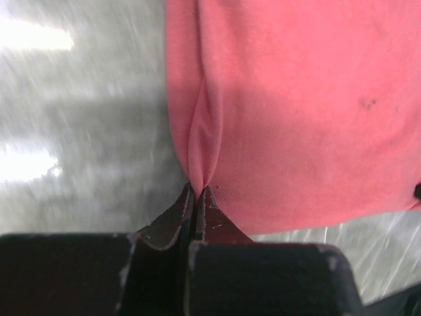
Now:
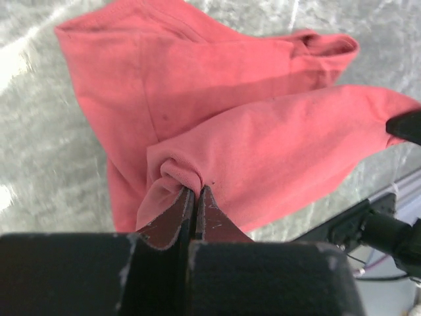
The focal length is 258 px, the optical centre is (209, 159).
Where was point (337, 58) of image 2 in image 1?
out of view
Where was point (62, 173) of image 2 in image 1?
[99, 142]
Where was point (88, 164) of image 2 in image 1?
[141, 138]
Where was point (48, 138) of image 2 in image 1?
[92, 79]
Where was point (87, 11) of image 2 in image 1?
out of view
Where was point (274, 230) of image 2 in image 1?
hidden
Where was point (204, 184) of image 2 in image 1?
moved
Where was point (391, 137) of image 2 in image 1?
moved
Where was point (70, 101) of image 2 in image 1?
[142, 28]
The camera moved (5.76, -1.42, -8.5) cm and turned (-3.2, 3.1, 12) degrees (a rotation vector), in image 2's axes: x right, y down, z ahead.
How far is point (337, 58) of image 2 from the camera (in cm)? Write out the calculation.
Match in image 1: out of view, so can't triangulate
Estimated depth ≈ 29.6 cm
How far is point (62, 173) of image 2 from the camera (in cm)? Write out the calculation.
Match in image 1: (99, 142)
Lens distortion: small
Corrected for the turn = (99, 142) rotated by (3.2, -3.1, -12) degrees = (79, 152)
Parallax in y = 152 − 173 = -21 px
Pixels from centre = 152 − 159 = -7 px
Depth = (focal length × move down − pixels from centre × move ahead) / parallax = (258 × (-1.42) − (-7) × (-8.5)) / (-21) = (-366.36 − 59.5) / (-21) = -425.86 / (-21) = 20.3 cm
